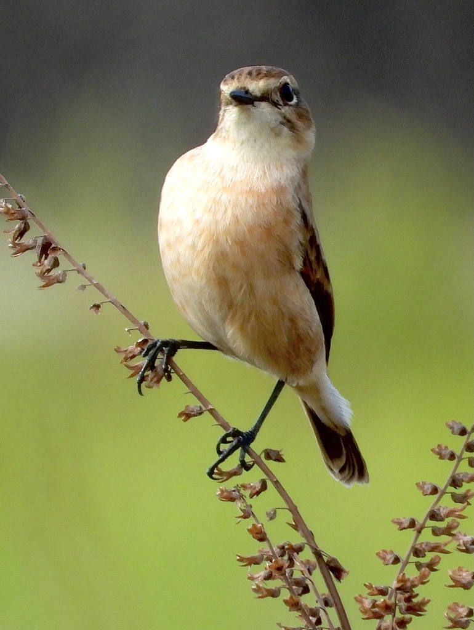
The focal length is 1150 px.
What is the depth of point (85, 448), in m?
0.435
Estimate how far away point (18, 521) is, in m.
0.402
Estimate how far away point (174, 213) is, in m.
0.300
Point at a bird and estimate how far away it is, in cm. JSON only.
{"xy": [255, 258], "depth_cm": 30.0}
